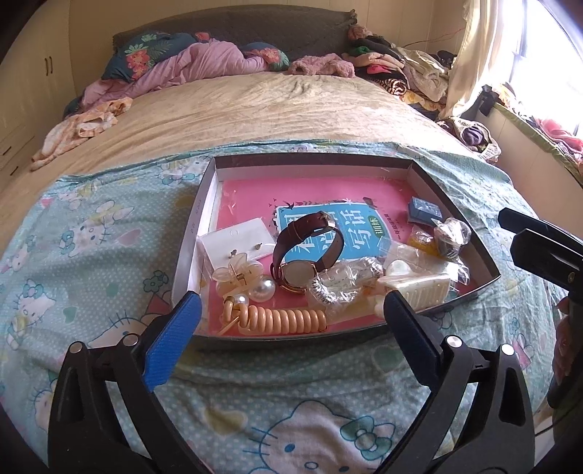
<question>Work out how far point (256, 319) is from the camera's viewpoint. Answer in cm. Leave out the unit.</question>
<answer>14.3</answer>
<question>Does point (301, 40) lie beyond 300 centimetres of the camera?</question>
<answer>nope</answer>
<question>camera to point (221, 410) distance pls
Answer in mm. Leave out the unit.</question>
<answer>115</answer>
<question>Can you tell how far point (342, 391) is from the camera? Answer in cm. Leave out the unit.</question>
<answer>13.1</answer>
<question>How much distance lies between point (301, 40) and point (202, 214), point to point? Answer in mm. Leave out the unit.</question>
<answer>1911</answer>
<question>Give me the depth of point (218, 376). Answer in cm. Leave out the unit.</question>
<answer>12.4</answer>
